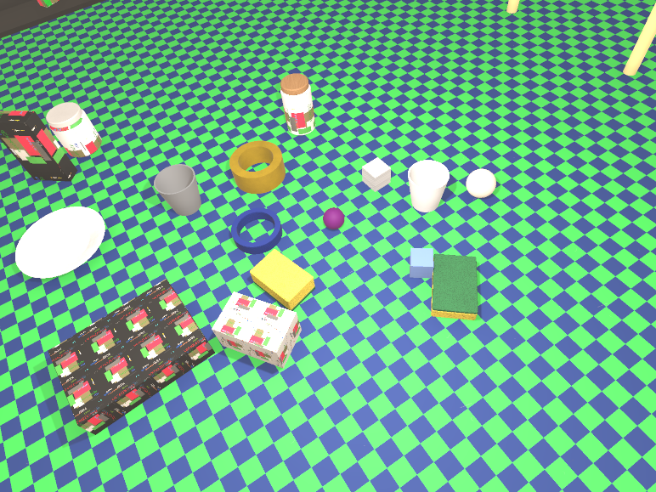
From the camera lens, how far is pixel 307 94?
1014 millimetres

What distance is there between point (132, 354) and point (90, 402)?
3.45 inches

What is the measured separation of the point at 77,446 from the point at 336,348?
0.43 m

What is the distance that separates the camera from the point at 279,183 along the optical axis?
100.7 centimetres

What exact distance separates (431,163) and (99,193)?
72.4 centimetres

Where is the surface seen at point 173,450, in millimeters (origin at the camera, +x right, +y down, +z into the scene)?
(-233, 309, 703)

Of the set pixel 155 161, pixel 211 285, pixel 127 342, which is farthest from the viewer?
pixel 155 161

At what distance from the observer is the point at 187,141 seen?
1121mm

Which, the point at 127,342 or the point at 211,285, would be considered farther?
the point at 211,285

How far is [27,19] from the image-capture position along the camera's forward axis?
1530 mm

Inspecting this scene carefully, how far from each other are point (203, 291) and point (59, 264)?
0.31 metres

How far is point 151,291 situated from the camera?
31.91 inches

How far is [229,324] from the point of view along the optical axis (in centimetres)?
74.7

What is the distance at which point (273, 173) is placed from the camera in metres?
0.97

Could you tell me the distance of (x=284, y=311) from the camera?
0.75 meters

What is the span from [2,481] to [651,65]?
61.39 inches

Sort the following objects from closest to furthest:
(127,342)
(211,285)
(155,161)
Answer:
(127,342) < (211,285) < (155,161)

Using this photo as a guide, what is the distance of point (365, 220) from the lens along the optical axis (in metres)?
0.93

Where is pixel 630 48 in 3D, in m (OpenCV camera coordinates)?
(0.758, -0.495, 1.178)

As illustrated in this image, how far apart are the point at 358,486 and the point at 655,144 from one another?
35.68 inches

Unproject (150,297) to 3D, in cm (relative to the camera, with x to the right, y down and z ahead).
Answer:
(-30.5, 8.9, 80.2)

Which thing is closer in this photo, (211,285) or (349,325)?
(349,325)
